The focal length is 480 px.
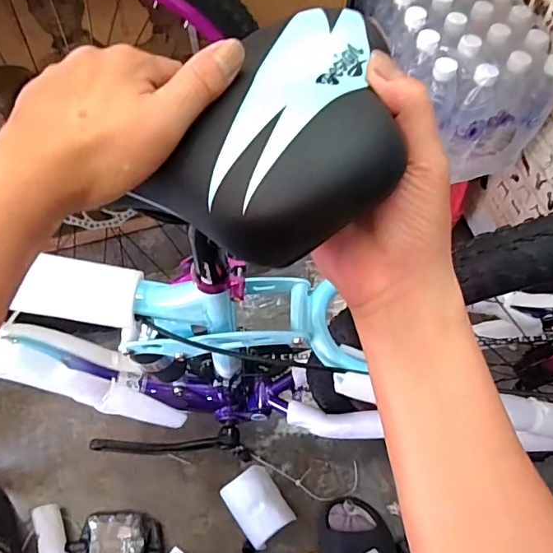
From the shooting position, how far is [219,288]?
41.6 cm

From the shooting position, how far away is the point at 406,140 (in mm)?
245

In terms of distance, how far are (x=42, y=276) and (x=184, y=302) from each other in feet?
0.43

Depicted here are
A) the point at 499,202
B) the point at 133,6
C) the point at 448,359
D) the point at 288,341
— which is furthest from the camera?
the point at 499,202

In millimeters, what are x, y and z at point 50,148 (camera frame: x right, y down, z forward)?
(-105, -59, 225)

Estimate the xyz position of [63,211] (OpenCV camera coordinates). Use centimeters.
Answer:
(-10.4, -3.2, 23.7)

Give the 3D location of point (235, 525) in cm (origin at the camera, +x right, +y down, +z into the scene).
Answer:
(-6.6, 40.3, 77.4)

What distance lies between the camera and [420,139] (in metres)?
0.24

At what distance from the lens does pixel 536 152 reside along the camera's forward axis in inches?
33.66

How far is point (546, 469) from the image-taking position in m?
0.84

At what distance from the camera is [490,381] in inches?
10.45

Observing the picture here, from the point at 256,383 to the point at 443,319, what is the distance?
0.48 m

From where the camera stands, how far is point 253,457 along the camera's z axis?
839mm

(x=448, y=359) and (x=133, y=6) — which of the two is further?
(x=133, y=6)

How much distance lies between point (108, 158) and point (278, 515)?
659 millimetres

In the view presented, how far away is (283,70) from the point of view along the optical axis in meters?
0.26

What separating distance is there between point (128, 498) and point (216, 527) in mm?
158

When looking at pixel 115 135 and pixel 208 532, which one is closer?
pixel 115 135

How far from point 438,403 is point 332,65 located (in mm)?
187

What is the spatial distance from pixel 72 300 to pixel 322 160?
332 mm

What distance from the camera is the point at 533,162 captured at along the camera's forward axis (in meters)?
0.87

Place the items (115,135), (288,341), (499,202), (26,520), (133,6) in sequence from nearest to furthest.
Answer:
(115,135) < (288,341) < (133,6) < (26,520) < (499,202)
